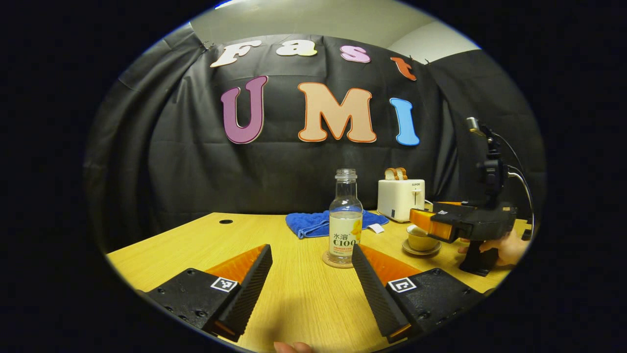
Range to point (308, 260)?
28.1 centimeters
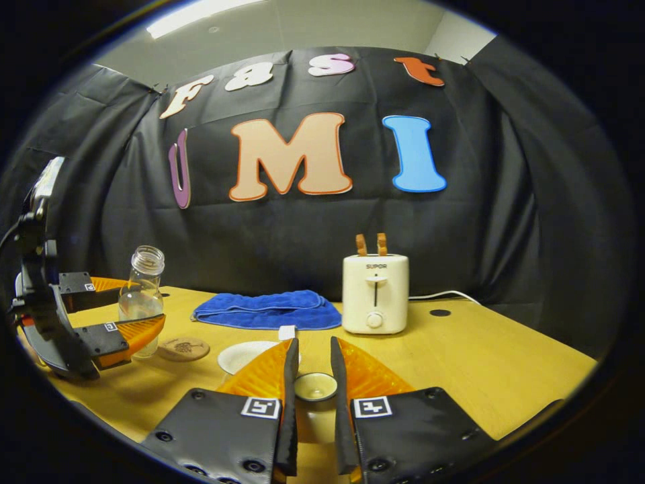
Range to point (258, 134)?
63.5 centimeters
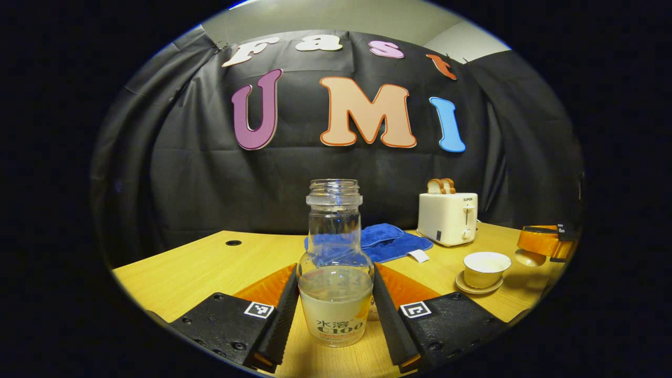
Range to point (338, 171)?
52.2 centimeters
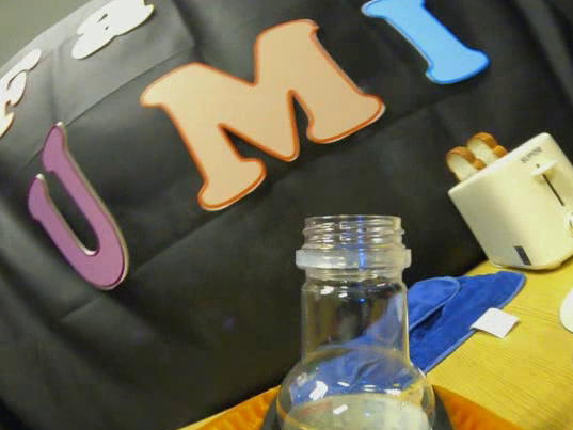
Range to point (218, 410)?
53.1 centimeters
